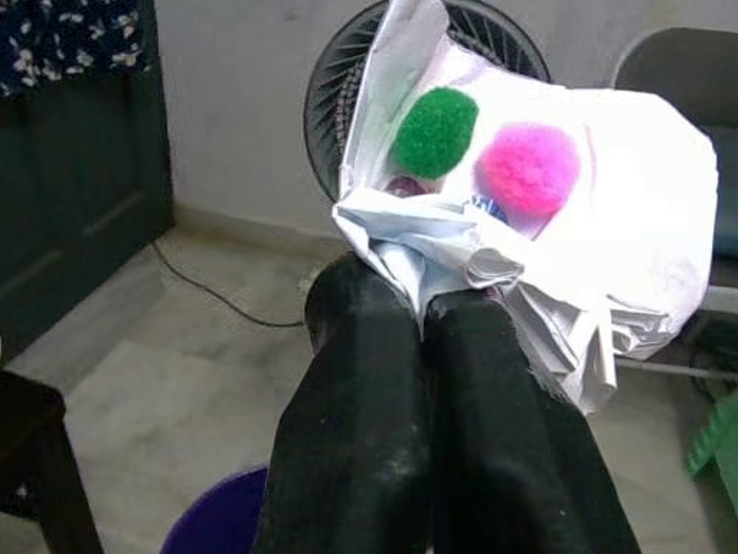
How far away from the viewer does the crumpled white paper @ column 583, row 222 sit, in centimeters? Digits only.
11.5
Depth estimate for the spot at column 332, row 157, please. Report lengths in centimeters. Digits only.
64.6
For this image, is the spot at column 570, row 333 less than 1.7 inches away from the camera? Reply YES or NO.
NO
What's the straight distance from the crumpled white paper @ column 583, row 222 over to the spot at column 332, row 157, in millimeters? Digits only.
551
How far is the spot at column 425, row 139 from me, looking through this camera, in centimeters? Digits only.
10.9
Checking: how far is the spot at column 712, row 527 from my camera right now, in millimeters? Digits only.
991
